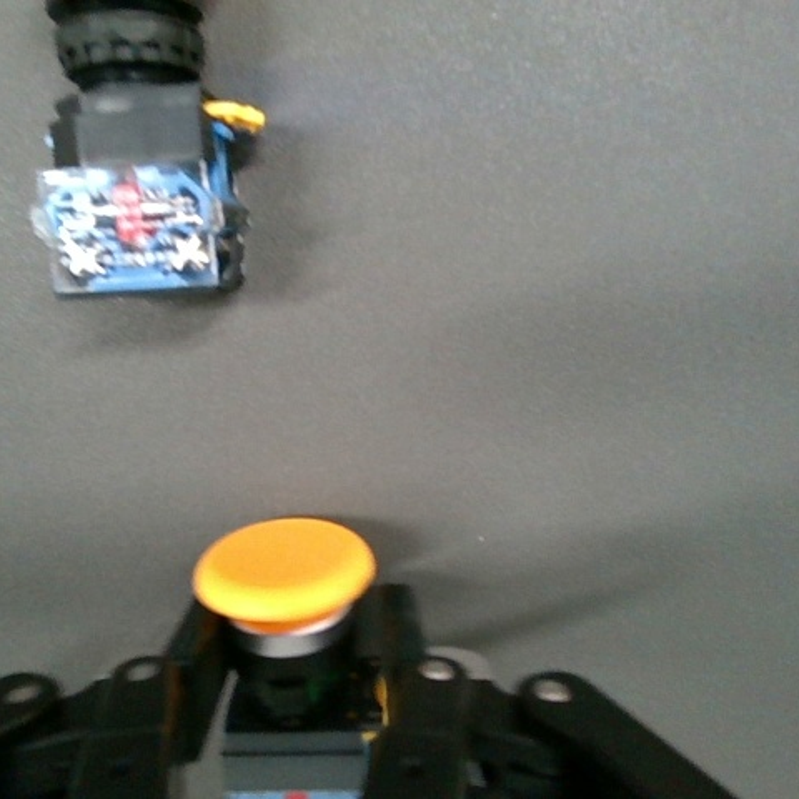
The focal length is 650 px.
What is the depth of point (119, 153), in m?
0.121
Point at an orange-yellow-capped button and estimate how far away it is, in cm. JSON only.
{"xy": [280, 575], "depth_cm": 13.6}
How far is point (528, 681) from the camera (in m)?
0.112
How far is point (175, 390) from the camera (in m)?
0.159
